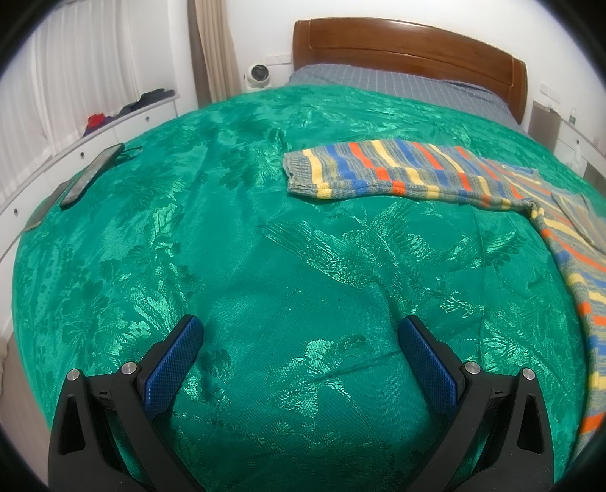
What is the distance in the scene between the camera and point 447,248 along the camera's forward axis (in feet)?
0.384

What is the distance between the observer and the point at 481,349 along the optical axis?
0.250 feet

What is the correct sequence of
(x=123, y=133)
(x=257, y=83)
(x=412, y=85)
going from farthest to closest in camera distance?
(x=257, y=83) > (x=123, y=133) > (x=412, y=85)

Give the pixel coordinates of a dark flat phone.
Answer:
(92, 175)

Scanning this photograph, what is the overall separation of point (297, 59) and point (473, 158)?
1748 mm

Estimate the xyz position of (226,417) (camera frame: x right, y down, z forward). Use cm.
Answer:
(-2.7, 6.1, 6.6)

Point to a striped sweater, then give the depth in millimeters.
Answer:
(398, 174), 167 millimeters

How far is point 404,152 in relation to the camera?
203 mm

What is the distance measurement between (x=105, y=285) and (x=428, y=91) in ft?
4.701

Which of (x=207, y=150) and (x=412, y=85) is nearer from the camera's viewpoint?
(x=207, y=150)

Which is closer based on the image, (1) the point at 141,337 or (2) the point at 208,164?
(1) the point at 141,337

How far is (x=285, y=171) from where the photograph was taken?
7.10 inches

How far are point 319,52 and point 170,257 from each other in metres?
1.836

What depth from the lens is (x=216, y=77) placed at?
1.498 meters

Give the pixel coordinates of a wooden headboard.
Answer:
(409, 45)

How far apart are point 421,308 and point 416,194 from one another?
9.3cm

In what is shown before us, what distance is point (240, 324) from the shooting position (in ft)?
0.318

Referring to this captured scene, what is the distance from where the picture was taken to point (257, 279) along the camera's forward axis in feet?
0.370

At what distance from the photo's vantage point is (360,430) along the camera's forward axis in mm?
63

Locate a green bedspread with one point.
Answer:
[235, 265]

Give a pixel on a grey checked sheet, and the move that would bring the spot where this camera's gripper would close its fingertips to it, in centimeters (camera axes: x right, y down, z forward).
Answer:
[378, 81], offset (43.0, -95.6, 84.2)

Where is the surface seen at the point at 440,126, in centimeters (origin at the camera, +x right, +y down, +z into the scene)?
(25.6, -22.6, 32.5)
